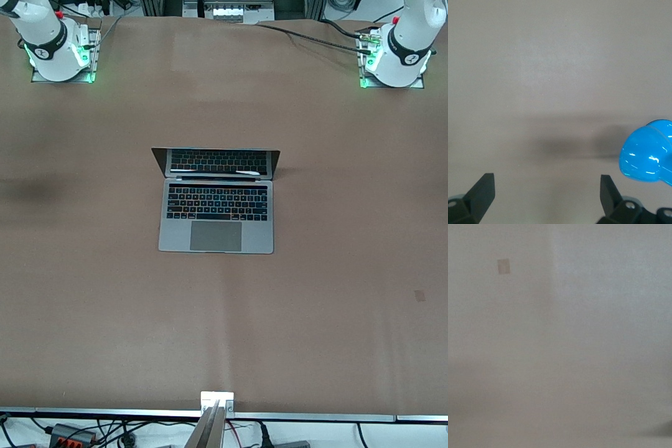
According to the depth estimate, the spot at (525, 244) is 57.1 cm from the camera.
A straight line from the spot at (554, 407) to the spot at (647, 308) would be 28.1 cm long.
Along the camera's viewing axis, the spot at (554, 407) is 60.6 cm out.
